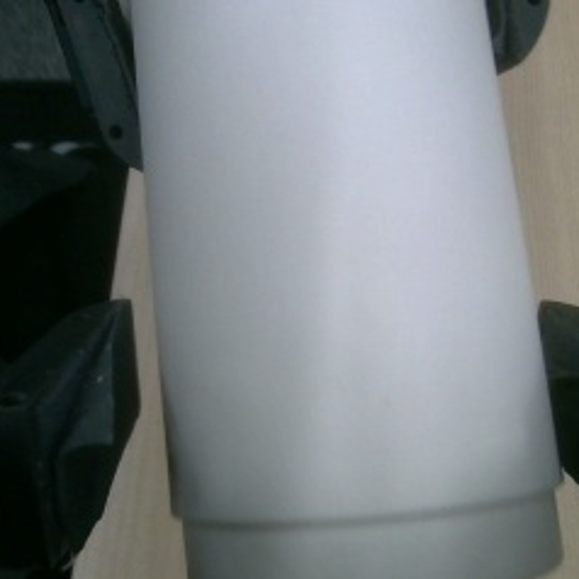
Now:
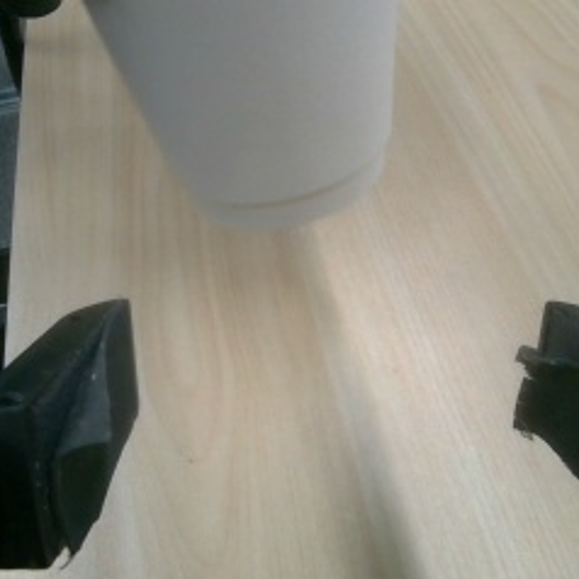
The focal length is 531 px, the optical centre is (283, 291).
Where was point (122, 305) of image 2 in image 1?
on the gripper
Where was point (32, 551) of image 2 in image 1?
on the gripper
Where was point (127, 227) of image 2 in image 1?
hidden
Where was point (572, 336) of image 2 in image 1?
on the gripper
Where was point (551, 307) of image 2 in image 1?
on the gripper
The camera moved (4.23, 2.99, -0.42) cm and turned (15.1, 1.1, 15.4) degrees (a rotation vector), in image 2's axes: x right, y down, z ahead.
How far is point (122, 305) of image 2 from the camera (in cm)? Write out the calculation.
Same point in image 1: it moves with the camera, so can't triangulate
Depth by eye ≈ 9.3 cm
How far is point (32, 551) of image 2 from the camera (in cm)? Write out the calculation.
Same point in image 1: it moves with the camera, so can't triangulate
Depth by eye ≈ 6.6 cm
